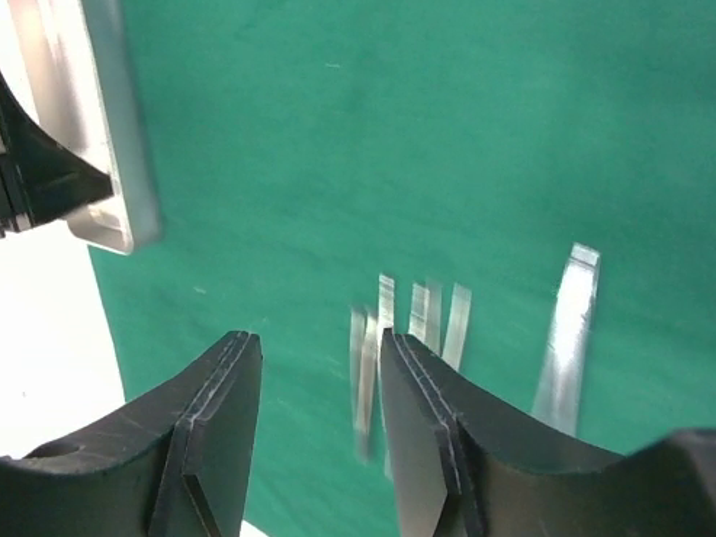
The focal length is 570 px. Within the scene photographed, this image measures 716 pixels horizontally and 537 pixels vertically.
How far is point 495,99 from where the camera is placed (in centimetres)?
23.8

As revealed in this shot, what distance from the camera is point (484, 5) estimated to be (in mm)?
226

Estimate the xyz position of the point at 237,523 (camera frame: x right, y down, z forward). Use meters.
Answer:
(-0.025, 0.053, 0.117)

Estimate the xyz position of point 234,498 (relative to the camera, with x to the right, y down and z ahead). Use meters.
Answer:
(-0.024, 0.045, 0.112)

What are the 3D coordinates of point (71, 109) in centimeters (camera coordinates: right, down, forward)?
(-21.7, -12.1, 41.7)

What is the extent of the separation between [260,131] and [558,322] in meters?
0.185

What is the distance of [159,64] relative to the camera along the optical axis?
0.343 m

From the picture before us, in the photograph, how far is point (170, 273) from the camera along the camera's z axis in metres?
0.423

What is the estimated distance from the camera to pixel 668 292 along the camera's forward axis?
231 millimetres

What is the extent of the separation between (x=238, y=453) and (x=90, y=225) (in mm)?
387

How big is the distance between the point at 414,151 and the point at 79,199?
0.233 metres

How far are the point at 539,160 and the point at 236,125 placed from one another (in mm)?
174

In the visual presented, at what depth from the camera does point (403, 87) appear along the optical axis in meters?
0.259

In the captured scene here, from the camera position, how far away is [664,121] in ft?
0.683

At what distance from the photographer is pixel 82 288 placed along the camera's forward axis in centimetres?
52.2

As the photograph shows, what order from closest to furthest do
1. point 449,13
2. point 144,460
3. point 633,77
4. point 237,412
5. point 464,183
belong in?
point 144,460
point 237,412
point 633,77
point 449,13
point 464,183

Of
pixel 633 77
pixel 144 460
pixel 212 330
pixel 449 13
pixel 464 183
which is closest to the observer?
pixel 144 460

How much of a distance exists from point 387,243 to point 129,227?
7.57 inches

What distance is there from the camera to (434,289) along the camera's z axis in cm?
29.3

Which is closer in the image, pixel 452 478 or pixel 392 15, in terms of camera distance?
pixel 452 478

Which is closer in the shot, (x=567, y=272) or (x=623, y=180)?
(x=623, y=180)

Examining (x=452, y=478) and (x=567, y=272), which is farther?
(x=567, y=272)

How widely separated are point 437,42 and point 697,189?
115 millimetres
